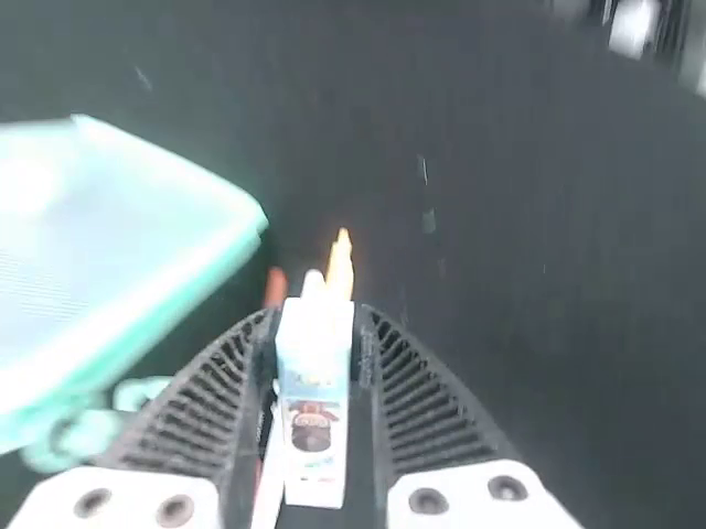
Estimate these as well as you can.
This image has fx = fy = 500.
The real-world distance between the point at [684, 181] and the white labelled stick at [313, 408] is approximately 13.1 inches.
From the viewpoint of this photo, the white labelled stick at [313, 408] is 5.1 inches away.
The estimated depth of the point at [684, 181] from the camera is 13.5 inches.
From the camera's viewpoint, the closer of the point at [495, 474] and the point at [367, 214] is the point at [495, 474].
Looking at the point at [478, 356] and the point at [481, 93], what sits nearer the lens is the point at [478, 356].
